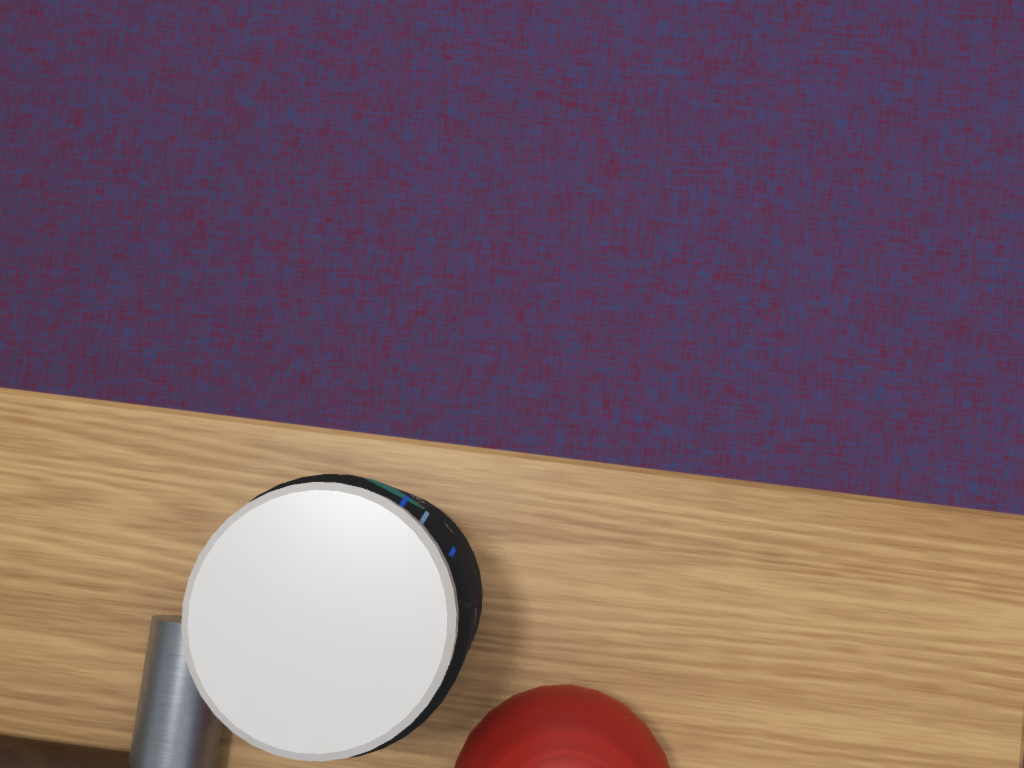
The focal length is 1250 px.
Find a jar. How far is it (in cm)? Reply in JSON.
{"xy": [330, 616], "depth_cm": 28.8}
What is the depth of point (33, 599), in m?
0.408
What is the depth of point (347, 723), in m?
0.285
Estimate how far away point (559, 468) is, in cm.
41.2
